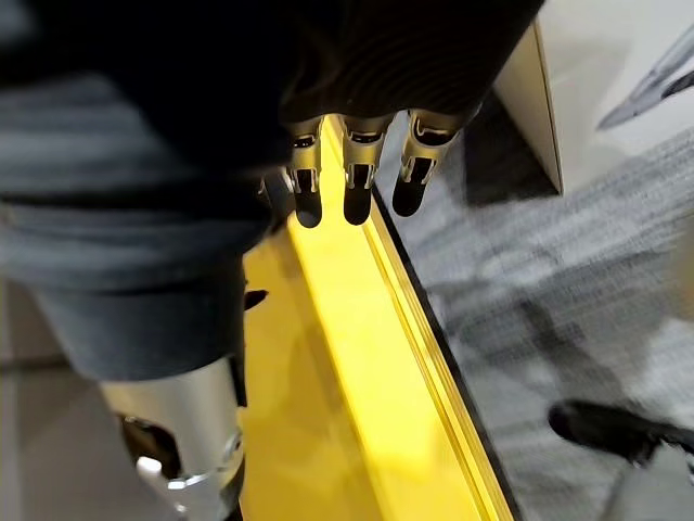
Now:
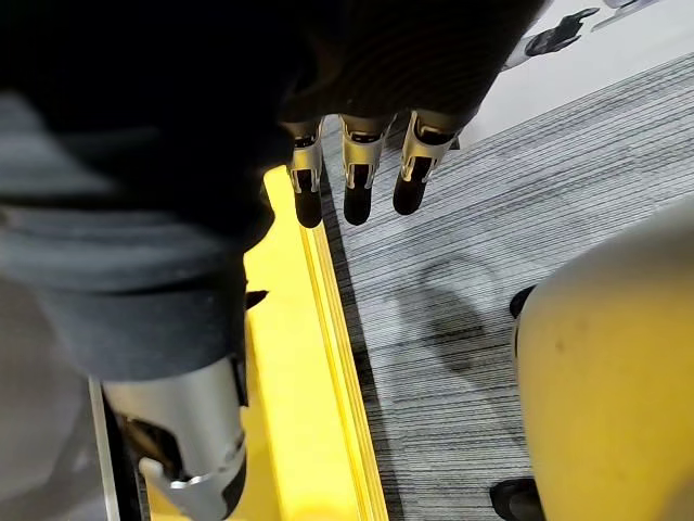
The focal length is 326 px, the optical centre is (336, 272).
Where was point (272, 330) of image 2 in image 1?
[392, 454]
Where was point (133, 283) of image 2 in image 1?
on the gripper
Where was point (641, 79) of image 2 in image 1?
out of view
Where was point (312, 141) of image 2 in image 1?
on the gripper
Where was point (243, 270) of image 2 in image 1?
on the gripper
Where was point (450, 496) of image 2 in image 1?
out of view
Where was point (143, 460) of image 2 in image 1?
on the gripper
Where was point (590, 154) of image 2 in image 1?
out of view
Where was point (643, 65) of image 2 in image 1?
out of view
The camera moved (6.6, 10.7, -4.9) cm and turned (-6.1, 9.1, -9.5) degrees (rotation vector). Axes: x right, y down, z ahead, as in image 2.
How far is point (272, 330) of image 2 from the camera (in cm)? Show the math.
In image 1: (392, 454)
Lens distortion: small
Without the rotation = (392, 454) rotated by (6.1, -9.1, 9.5) degrees = (312, 412)
Disparity in y = 412 - 330 = 82 px
Pixels from centre = 412 - 272 = 140 px
Depth = (focal length * move down - pixels from centre * move ahead) / disparity = (326 * 10.7 - 140 * (-4.9)) / 82 = (3488.2 - (-686)) / 82 = 4174.2 / 82 = 50.9 cm
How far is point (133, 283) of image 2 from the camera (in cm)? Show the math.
In image 1: it moves with the camera, so can't triangulate
Estimated depth ~ 5.3 cm
